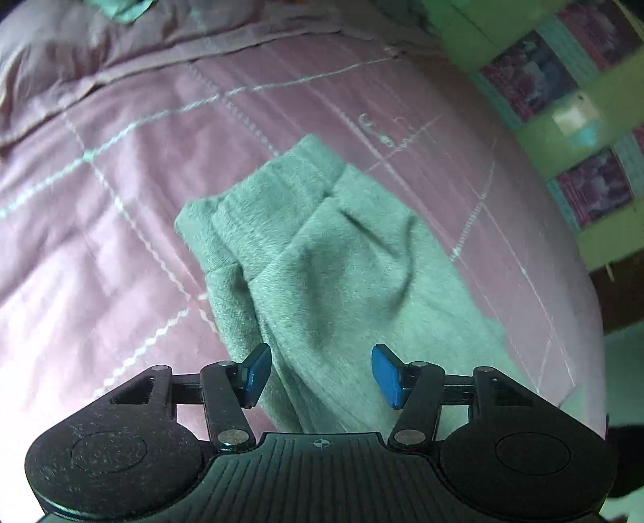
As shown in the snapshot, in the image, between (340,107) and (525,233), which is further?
(525,233)

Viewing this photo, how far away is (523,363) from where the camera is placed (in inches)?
14.20

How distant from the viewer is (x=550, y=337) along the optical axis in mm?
445

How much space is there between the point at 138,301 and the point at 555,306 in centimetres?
70.9

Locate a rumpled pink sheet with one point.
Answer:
[141,44]

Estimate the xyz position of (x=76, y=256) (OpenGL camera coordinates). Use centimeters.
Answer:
(-16.4, 1.4, -14.9)

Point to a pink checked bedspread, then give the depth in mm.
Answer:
[120,200], 173 mm

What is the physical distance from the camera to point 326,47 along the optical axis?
0.386 m

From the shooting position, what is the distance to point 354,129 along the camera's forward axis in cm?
33.4

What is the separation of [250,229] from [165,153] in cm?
10.3

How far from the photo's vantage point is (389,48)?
50.2 centimetres

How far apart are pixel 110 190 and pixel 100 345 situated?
0.109 meters

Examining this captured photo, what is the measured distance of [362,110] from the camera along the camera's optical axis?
358 mm

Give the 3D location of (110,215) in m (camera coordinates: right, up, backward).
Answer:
(-0.148, 0.044, -0.168)

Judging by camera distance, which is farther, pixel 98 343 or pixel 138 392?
pixel 98 343

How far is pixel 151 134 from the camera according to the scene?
0.190 m

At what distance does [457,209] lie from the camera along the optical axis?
384 mm

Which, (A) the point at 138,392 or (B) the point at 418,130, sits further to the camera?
(B) the point at 418,130
